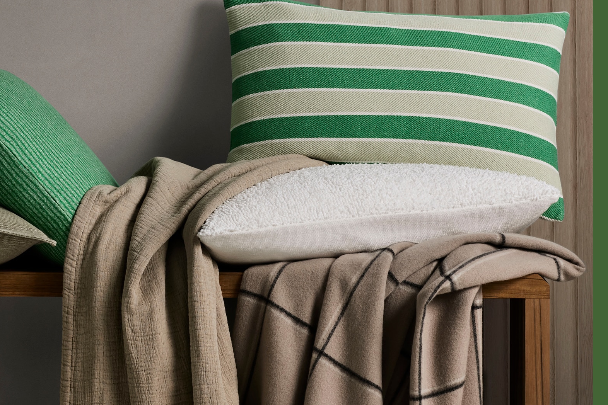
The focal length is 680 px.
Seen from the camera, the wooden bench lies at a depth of eighty-seven centimetres.
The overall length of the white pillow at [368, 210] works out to fifty centimetres.
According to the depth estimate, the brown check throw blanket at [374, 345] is eighty-four centimetres from the camera.
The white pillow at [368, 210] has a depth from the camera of ninety-two centimetres.
